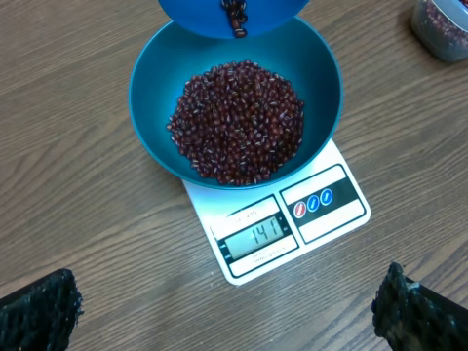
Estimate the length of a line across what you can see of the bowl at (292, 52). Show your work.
True size ≈ 16.3 cm
Edges: (129, 107), (342, 101)
Size in the image = sqrt((342 - 129)^2 + (107 - 101)^2) = 213 px
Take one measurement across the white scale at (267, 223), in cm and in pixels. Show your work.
True size ≈ 15.1 cm
Edges: (207, 235), (350, 171)
Size in the image = sqrt((350 - 207)^2 + (235 - 171)^2) = 157 px
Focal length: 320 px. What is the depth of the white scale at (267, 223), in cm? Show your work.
Distance = focal length * true size / size in the image = 320 * 15.1 / 157 = 30.8 cm
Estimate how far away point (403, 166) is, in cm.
32.9
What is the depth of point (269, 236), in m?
0.296
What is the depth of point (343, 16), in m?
0.387
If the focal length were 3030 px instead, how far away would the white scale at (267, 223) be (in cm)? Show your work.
Distance = focal length * true size / size in the image = 3030 * 15.1 / 157 = 291.4 cm
